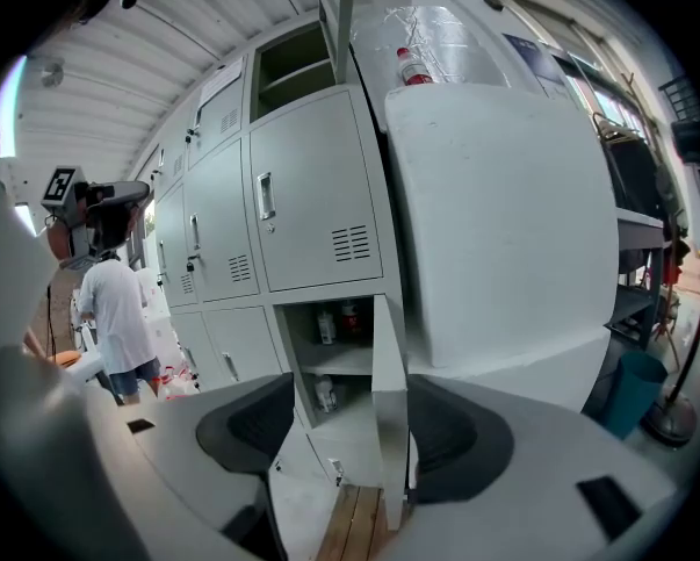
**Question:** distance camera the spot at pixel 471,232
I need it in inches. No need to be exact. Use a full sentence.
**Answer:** In this image, the depth of the spot at pixel 471,232 is roughly 9 inches.

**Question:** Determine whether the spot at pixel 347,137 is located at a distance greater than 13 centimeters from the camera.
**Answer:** yep

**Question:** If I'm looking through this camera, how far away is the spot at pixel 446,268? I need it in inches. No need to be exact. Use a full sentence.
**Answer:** In this image, the depth of the spot at pixel 446,268 is roughly 10 inches.

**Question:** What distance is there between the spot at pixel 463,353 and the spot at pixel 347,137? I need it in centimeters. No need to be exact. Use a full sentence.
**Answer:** The distance of the spot at pixel 463,353 from the spot at pixel 347,137 is about 46 centimeters.

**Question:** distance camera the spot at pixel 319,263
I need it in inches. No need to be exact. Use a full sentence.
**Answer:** The range from the camera to the spot at pixel 319,263 is 14 inches.

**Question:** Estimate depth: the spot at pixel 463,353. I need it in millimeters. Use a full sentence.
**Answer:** From the lens, the spot at pixel 463,353 is about 258 millimeters away.

